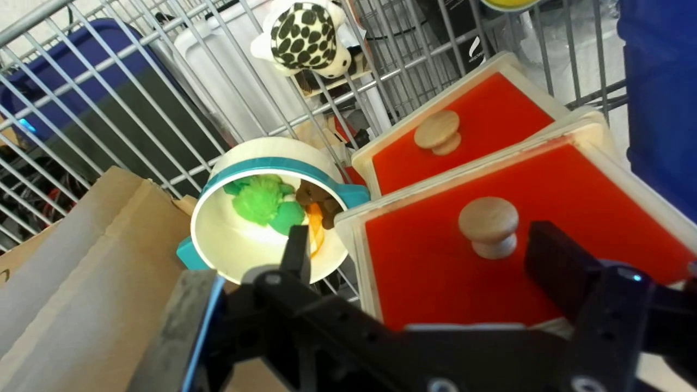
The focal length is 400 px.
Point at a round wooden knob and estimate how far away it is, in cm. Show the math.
Pixel: (436, 136)
Edge pixels: (413, 136), (457, 131)
Apparent span = √((457 − 413)² + (136 − 131)²) = 44 px
Physical span ≈ 3.1 cm
Depth = focal length × physical span / apparent span = 400 × 3.1 / 44 = 28.2 cm
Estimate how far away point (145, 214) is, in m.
0.329
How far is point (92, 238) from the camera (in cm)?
29.3
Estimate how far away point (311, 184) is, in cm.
32.5
